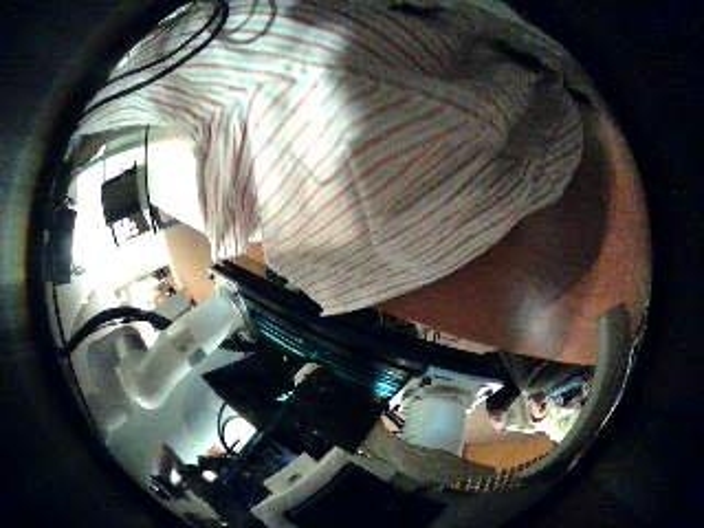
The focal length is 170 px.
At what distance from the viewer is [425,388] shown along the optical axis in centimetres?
19.0

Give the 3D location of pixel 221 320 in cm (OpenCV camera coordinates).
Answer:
(-25.6, 12.2, 27.4)

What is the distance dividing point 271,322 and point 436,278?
31.3 cm

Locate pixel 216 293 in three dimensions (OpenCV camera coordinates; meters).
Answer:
(-0.315, 0.081, 0.331)

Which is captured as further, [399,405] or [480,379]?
[399,405]

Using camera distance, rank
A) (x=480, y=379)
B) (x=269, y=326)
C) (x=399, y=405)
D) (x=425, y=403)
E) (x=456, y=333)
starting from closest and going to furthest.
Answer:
(x=456, y=333) → (x=480, y=379) → (x=425, y=403) → (x=399, y=405) → (x=269, y=326)

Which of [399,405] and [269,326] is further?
[269,326]

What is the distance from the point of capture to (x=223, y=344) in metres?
0.32

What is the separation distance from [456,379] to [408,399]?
94 millimetres

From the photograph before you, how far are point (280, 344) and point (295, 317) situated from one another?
13.7 cm

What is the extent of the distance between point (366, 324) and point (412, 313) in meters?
0.16

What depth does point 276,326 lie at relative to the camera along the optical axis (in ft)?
0.98

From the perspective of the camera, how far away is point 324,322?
0.24m

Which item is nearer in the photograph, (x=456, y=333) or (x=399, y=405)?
(x=456, y=333)

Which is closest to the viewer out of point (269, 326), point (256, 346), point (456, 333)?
point (456, 333)

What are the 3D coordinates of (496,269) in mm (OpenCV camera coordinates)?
(75, 5, 66)

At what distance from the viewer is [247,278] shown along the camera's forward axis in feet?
1.02

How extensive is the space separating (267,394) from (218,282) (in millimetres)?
280

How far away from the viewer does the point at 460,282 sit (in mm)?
77

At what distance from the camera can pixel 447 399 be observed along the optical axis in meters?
0.17

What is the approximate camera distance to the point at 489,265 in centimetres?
6.7

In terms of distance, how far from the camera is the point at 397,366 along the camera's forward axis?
21.0cm

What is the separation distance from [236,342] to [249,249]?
36.4cm
